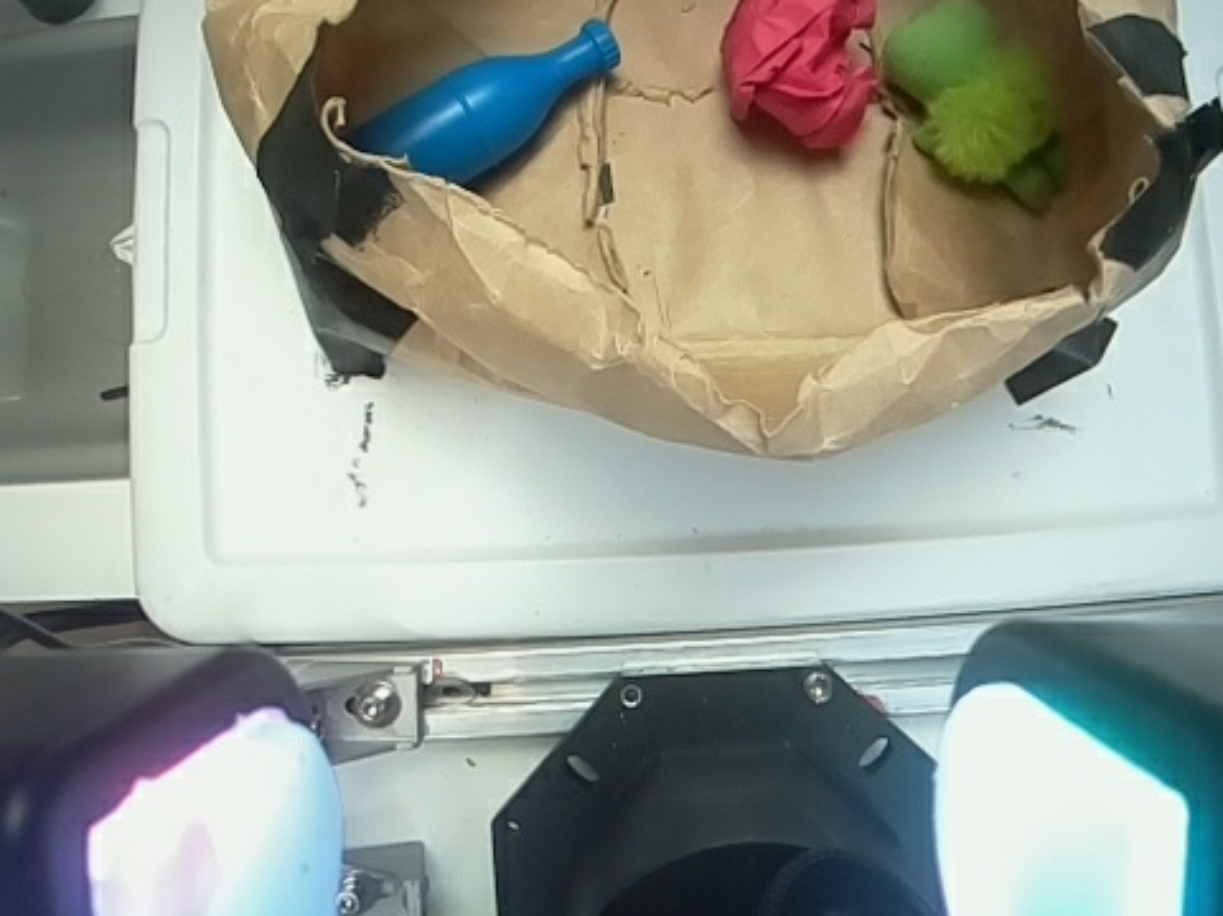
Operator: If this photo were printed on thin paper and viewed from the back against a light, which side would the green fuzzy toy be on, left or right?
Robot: Left.
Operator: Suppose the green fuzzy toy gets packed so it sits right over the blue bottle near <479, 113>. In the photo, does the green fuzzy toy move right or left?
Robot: Left.
